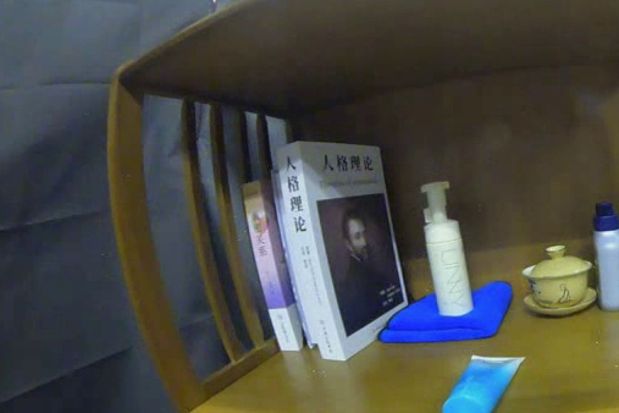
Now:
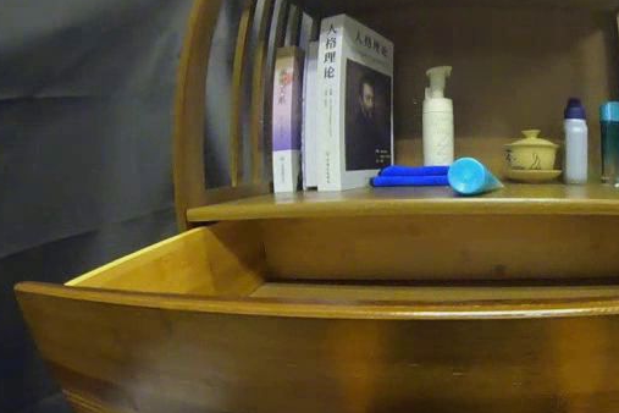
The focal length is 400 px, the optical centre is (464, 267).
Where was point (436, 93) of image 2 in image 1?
[437, 216]
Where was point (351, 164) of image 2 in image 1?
[351, 326]
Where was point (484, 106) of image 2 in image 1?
[497, 205]
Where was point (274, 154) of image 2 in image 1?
[269, 312]
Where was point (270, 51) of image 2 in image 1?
[233, 189]
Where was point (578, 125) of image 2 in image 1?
[611, 239]
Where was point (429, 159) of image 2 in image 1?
[442, 300]
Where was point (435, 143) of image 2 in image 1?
[445, 280]
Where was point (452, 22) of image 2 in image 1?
[443, 104]
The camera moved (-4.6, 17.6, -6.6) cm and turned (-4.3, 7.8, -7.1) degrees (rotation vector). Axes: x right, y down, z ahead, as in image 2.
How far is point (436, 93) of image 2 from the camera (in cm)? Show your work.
Same point in image 1: (437, 216)
Lens distortion: too large to triangulate
Estimated depth ≈ 54.6 cm
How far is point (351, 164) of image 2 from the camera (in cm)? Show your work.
Same point in image 1: (351, 326)
Lens distortion: too large to triangulate
Estimated depth ≈ 49.4 cm
